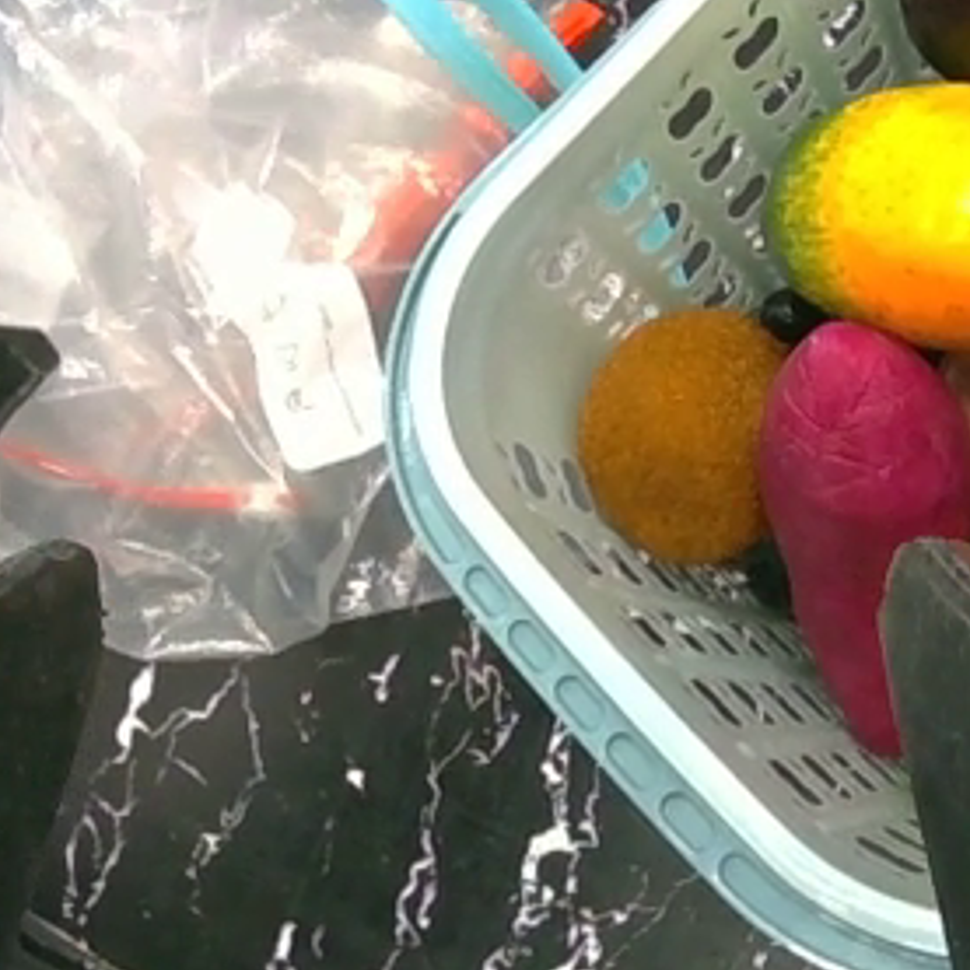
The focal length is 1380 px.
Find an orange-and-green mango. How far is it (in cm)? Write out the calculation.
Position in the image: (950, 211)
Endpoints: (941, 82), (941, 348)
Size in the image = 348 - 82 = 266 px
Physical size: about 5.6 cm
Distance from the camera = focal length * physical size / size in the image = 1380 * 5.6 / 266 = 29.1 cm
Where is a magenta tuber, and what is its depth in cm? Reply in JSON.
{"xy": [863, 474], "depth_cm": 27.9}
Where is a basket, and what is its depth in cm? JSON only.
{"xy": [495, 309], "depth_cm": 30.0}
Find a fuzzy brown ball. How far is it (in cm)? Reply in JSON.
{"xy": [681, 432], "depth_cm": 31.3}
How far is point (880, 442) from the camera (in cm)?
27.8
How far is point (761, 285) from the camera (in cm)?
36.7
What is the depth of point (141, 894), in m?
0.48
